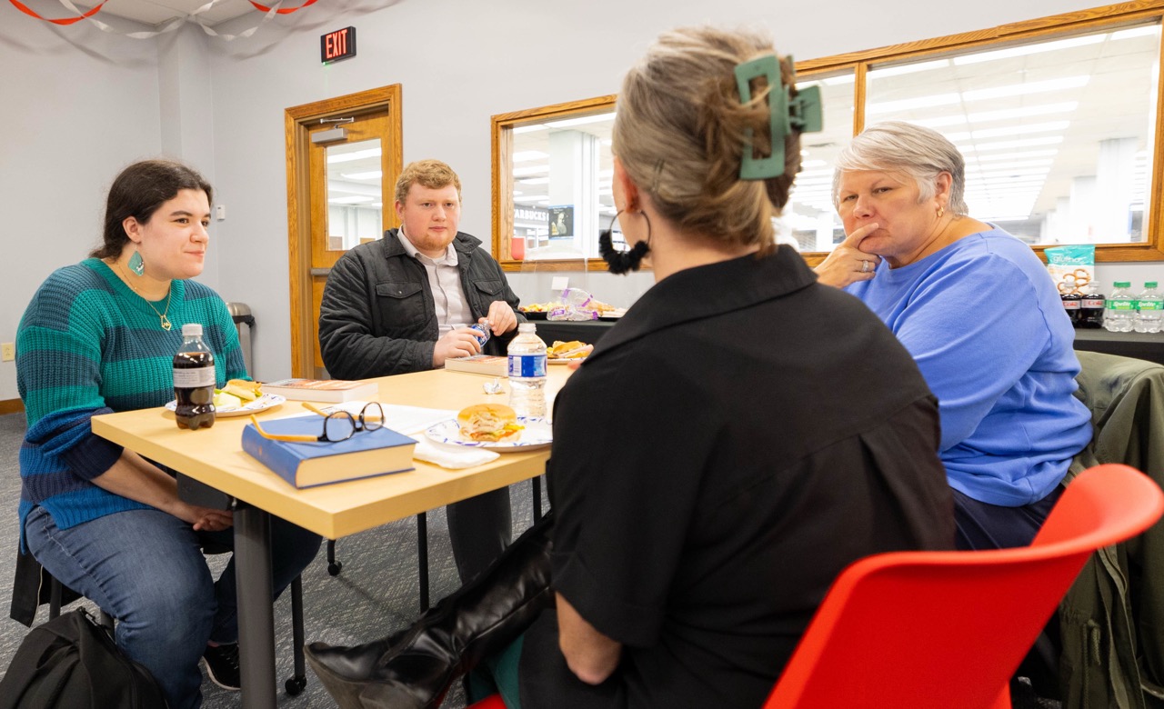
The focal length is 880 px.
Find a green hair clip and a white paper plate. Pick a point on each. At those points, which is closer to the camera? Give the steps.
Green hair clip: at (778, 115), depth ≈ 94.6 cm
White paper plate: at (525, 443), depth ≈ 135.2 cm
Comparison: 94.6 < 135.2
Answer: green hair clip
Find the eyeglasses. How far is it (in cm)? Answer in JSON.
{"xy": [332, 425], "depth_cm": 127.1}
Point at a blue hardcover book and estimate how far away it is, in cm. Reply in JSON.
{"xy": [326, 453], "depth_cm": 117.2}
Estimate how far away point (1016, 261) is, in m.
1.56
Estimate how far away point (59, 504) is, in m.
1.59
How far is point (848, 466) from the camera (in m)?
0.90
